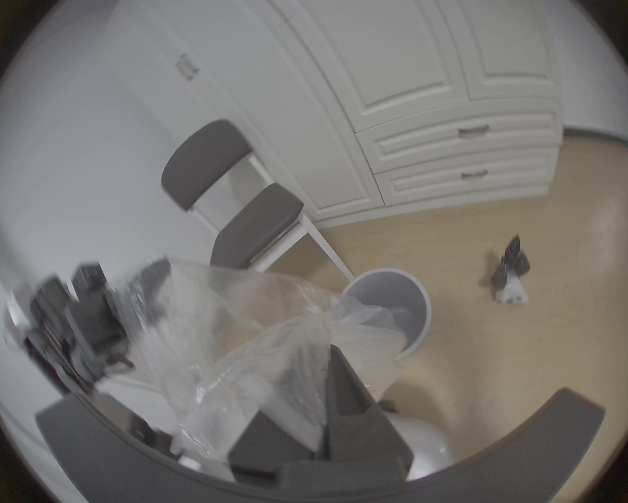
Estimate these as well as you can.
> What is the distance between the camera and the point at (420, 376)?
408 mm
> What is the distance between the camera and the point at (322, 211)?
933 mm
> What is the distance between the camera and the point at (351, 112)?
491 mm
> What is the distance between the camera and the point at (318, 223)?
1034 mm
